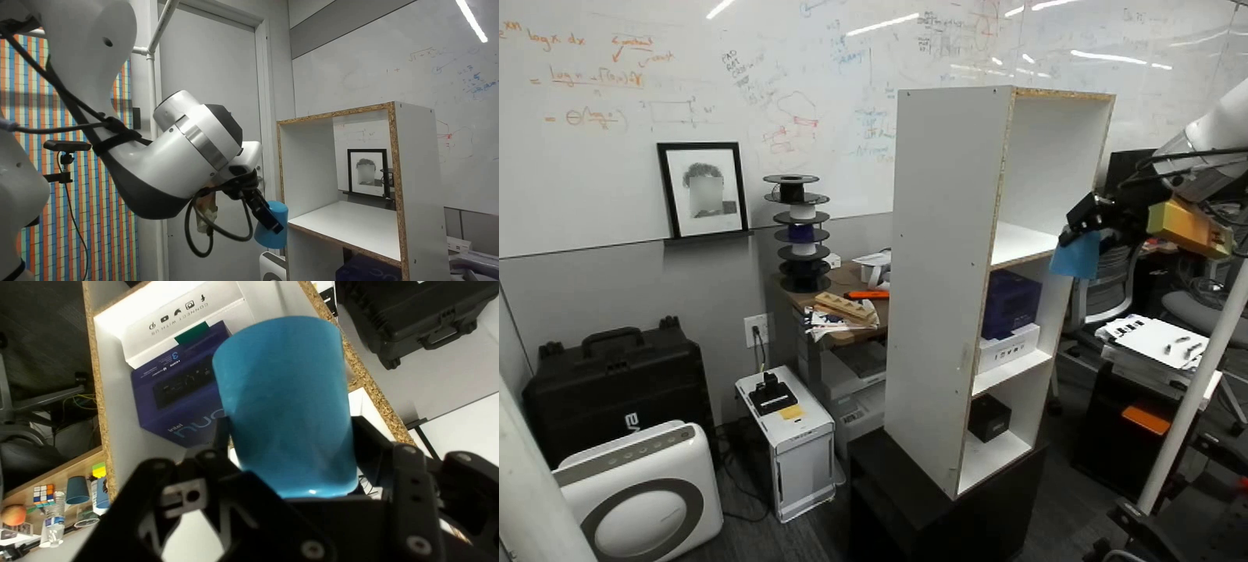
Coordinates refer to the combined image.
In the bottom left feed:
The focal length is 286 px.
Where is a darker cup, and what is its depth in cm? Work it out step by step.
Location: (76, 490)
Opposite edges: (73, 476), (78, 503)
Apparent size = √((78 - 73)² + (503 - 476)²) = 27 px
Physical size ≈ 9.8 cm
Distance from the camera = focal length · physical size / apparent size = 286 · 9.8 / 27 = 103.8 cm
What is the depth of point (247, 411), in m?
0.142
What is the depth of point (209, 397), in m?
0.411
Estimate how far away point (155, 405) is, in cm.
42.8
